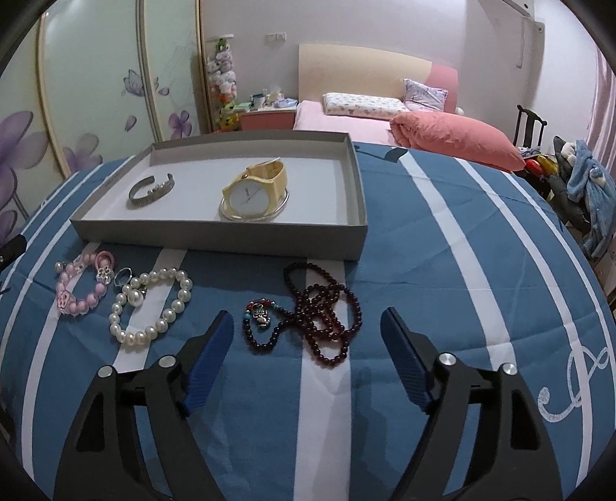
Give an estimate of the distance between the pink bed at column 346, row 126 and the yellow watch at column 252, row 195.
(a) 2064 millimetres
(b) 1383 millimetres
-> (b) 1383 millimetres
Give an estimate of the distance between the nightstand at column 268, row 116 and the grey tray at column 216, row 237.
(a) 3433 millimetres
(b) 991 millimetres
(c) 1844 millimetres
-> (c) 1844 millimetres
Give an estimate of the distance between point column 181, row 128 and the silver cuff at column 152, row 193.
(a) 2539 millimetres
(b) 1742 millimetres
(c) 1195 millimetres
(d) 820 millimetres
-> (b) 1742 millimetres
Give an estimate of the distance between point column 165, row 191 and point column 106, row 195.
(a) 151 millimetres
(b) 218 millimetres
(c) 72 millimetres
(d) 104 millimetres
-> (d) 104 millimetres
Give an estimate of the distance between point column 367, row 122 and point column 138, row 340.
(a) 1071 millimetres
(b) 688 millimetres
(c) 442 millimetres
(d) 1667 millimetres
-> (d) 1667 millimetres
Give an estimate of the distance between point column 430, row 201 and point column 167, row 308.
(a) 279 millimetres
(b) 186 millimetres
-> (a) 279 millimetres
